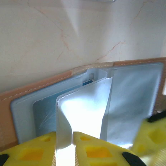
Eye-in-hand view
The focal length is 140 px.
Input: Operator question: how far should I jog the arm left/right and up/down to center on the blue-grey card at (x=44, y=113) (mm)?
Output: 14 millimetres to the left and 14 millimetres up
Input: How far is it, along the gripper's heading, from the fingertips to the blue-grey card at (x=44, y=113) (mm)?
Output: 8 millimetres
